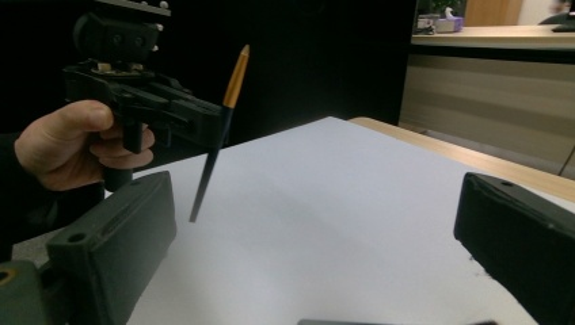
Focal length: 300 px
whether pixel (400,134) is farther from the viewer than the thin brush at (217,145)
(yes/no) Yes.
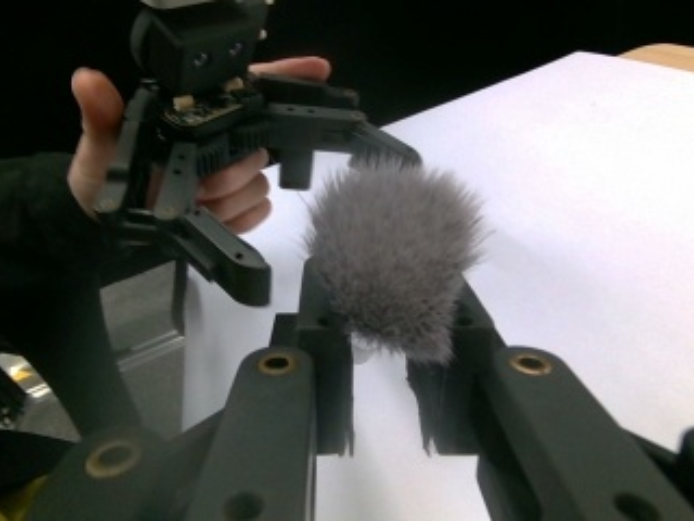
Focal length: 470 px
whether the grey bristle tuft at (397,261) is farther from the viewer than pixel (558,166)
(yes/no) No.
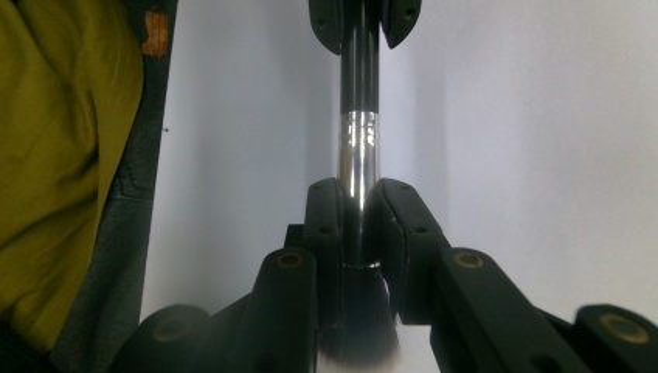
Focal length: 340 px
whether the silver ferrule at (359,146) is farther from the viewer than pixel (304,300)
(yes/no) Yes.
